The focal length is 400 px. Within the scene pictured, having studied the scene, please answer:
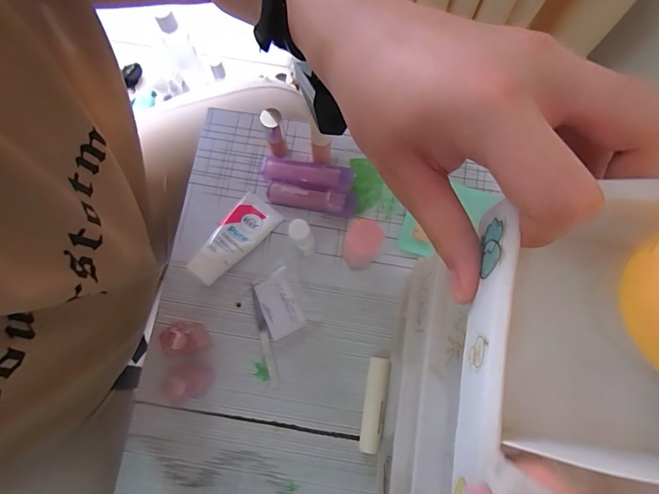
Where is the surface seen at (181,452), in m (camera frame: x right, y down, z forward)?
(-0.130, 0.181, 0.349)

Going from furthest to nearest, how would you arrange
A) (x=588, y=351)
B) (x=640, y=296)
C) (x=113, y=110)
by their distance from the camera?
(x=113, y=110) > (x=588, y=351) > (x=640, y=296)

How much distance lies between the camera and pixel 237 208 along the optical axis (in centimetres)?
39.4

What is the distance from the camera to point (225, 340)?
36.9cm

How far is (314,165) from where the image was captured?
39.0 centimetres

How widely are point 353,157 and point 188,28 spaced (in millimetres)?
706

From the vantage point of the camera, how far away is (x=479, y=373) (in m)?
0.157

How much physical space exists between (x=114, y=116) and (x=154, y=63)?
2.233 ft

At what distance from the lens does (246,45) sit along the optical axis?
0.905 metres

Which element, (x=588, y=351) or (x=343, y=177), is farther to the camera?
(x=343, y=177)

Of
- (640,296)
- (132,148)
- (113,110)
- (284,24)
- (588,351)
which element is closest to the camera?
(640,296)

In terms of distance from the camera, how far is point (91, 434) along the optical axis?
0.484 m

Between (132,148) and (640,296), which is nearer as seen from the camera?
(640,296)

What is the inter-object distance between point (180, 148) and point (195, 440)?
330 mm

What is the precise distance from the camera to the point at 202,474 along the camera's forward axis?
346 millimetres

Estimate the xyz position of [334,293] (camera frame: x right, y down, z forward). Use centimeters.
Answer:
(0.4, 4.5, 38.1)

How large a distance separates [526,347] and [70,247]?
0.280 meters

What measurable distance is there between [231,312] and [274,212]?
0.347 feet

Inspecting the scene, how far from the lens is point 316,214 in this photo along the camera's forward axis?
0.394 meters

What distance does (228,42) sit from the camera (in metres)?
0.905

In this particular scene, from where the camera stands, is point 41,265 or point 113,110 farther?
point 113,110

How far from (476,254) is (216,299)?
26.9 cm

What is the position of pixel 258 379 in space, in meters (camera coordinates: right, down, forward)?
(-0.064, 0.121, 0.361)
